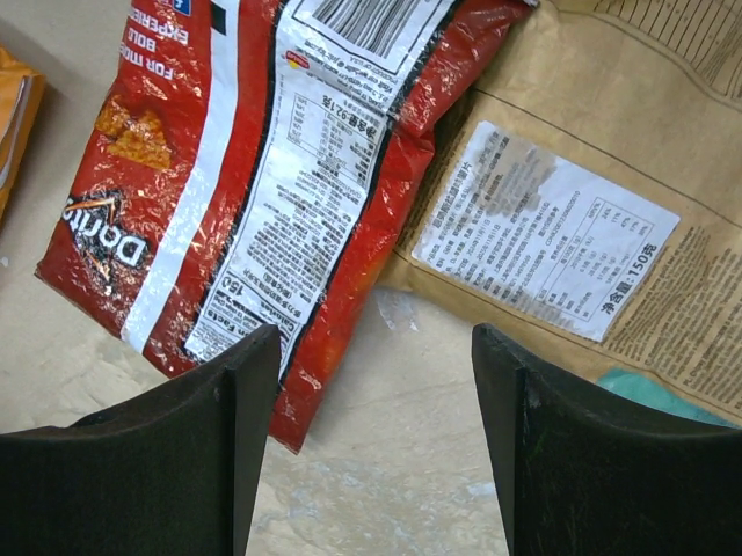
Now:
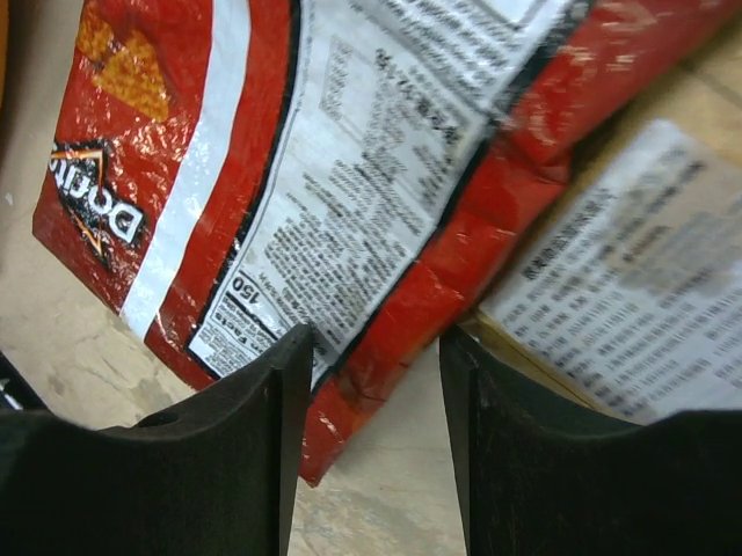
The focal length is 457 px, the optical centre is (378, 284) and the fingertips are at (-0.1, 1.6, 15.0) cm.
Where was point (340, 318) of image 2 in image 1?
[309, 282]
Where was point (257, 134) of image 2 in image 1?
[241, 166]
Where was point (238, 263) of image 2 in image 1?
[226, 266]
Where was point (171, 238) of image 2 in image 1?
[169, 256]
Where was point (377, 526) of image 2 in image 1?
[354, 488]
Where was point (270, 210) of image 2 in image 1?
[251, 219]
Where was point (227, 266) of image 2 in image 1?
[217, 270]
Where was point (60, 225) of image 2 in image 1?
[72, 262]
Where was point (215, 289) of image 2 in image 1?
[207, 290]
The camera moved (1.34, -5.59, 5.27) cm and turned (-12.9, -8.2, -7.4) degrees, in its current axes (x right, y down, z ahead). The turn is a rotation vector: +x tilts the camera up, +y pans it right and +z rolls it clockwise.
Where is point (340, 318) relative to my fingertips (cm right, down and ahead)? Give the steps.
Same point in image 1: (309, 282)
Lens distortion: small
Corrected for the turn = (309, 282) rotated by (12.9, 8.2, 7.4) degrees = (382, 173)
Parallax in y = 173 - 318 = -145 px
Pixels from centre = 173 - 284 = -111 px
Depth = (focal length * move down - pixels from centre * move ahead) / parallax = (457 * (-5.59) - (-111) * 5.27) / (-145) = (-2554.63 - (-584.97)) / (-145) = -1969.66 / (-145) = 13.6 cm
Right of the camera = (x - centre x) * depth / focal length = (340 - 378) * 13.6 / 457 = -1.1 cm
Down from the camera = (y - centre y) * depth / focal length = (318 - 284) * 13.6 / 457 = 1.0 cm
Offset = (right, down, depth) - fingertips = (-1.1, 1.0, 13.6) - (-0.1, 1.6, 15.0) = (-1.0, -0.6, -1.4) cm
If I closed now, would that point be between the fingertips? maybe
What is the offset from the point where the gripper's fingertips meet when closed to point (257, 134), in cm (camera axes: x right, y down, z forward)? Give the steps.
Same point in image 1: (241, 166)
Lens distortion: small
Corrected for the turn = (241, 166) rotated by (12.9, 8.2, 7.4) degrees = (325, 39)
Parallax in y = 39 - 134 = -95 px
Pixels from centre = 39 - 284 = -245 px
Depth = (focal length * move down - pixels from centre * move ahead) / parallax = (457 * (-5.59) - (-245) * 5.27) / (-95) = (-2554.63 - (-1291.15)) / (-95) = -1263.48 / (-95) = 13.3 cm
Right of the camera = (x - centre x) * depth / focal length = (257 - 378) * 13.3 / 457 = -3.5 cm
Down from the camera = (y - centre y) * depth / focal length = (134 - 284) * 13.3 / 457 = -4.4 cm
Offset = (right, down, depth) - fingertips = (-3.5, -4.4, 13.3) - (-0.1, 1.6, 15.0) = (-3.4, -6.0, -1.7) cm
If I closed now, would that point be between the fingertips? no
